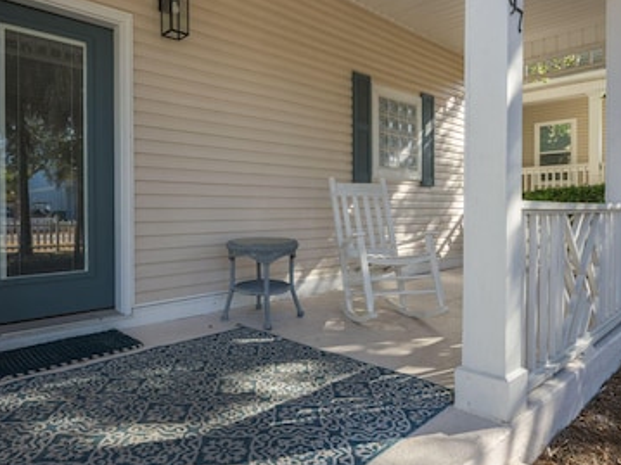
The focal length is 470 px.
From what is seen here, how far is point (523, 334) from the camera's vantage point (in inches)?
81.7

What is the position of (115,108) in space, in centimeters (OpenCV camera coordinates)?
(-130, -83, 301)

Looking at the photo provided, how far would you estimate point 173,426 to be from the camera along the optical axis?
1.77 metres

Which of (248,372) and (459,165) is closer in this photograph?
(248,372)

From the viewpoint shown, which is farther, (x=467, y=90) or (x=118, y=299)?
(x=118, y=299)

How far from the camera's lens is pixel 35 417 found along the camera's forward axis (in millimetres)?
1813

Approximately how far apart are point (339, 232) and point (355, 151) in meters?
1.43

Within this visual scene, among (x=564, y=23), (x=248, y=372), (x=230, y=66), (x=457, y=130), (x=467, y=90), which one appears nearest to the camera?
(x=467, y=90)

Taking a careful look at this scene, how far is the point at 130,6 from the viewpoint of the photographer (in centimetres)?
299

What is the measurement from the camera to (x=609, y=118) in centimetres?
345

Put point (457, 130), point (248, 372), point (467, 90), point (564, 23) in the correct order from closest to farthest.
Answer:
point (467, 90) → point (248, 372) → point (564, 23) → point (457, 130)

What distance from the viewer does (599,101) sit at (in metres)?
9.34

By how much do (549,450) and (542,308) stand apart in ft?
1.93

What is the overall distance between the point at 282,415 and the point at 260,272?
1781mm

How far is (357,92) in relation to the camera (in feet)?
15.4

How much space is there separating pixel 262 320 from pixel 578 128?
9498 millimetres

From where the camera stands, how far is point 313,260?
14.5 feet

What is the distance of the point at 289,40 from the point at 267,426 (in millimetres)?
3297

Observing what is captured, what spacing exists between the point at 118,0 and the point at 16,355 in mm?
2248

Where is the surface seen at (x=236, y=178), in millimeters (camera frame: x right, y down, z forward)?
(-603, -433, 3698)

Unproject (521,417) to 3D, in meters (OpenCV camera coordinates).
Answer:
(0.80, 0.70, 1.86)

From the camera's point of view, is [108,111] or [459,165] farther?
[459,165]

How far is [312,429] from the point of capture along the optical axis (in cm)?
176
